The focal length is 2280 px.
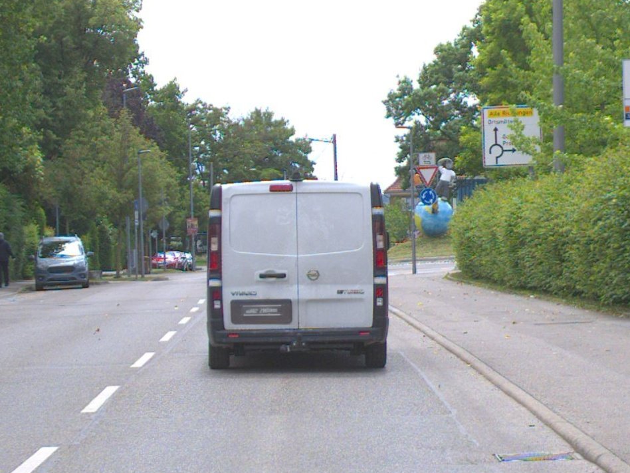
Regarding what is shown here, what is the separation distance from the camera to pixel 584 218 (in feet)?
129

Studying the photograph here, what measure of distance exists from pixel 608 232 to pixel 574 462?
19820mm

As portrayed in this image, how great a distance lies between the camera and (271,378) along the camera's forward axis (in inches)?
868

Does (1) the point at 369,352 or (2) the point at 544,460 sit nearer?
(2) the point at 544,460

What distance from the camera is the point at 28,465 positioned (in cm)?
1442

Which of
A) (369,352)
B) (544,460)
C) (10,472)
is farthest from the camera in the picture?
(369,352)

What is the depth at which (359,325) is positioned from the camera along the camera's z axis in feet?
73.2

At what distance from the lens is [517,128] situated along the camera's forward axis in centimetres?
5689

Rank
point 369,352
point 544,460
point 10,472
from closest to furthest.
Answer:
point 10,472
point 544,460
point 369,352

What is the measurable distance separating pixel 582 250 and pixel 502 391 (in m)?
20.7

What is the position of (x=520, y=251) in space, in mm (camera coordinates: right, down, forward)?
(4541, 332, 50257)

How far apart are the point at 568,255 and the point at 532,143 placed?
14.7m

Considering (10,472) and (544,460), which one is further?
(544,460)

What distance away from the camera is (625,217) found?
110 ft

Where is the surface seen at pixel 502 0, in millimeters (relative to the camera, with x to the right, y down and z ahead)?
(5345, -6665, 64892)

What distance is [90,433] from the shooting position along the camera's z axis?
1679 centimetres

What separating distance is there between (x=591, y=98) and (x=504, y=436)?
35912mm

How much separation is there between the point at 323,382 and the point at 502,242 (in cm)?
3347

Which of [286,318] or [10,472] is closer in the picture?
[10,472]

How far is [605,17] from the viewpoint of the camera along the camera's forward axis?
52160 mm

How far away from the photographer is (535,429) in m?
16.8

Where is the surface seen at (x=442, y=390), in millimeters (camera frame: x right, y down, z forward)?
(1147, 1379, 20522)

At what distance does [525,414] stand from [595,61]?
28564 mm
